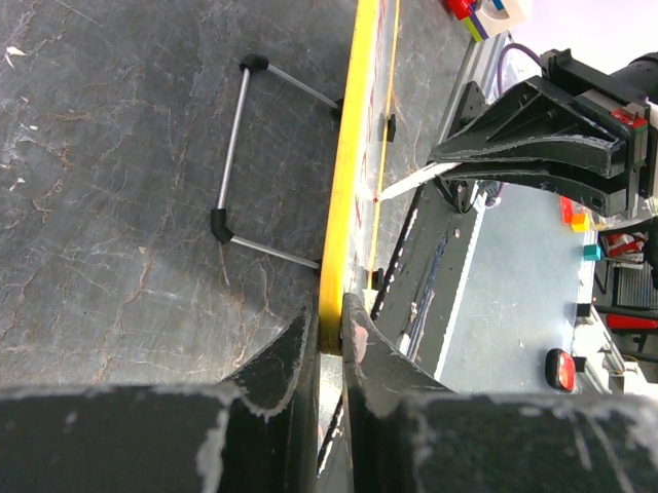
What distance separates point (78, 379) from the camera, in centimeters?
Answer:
25.0
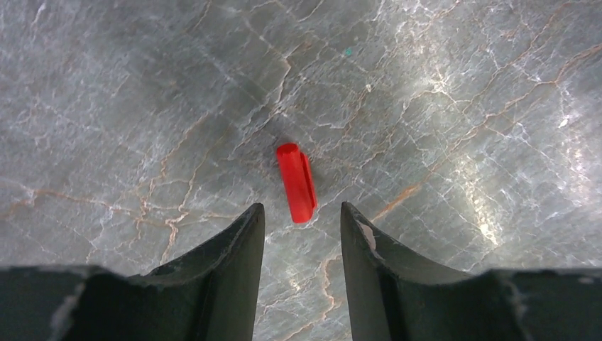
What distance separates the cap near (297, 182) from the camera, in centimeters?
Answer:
15.0
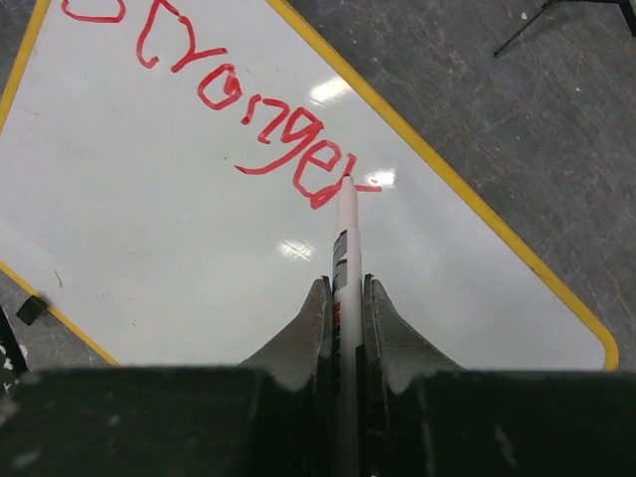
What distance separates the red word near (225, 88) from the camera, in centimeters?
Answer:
22.0
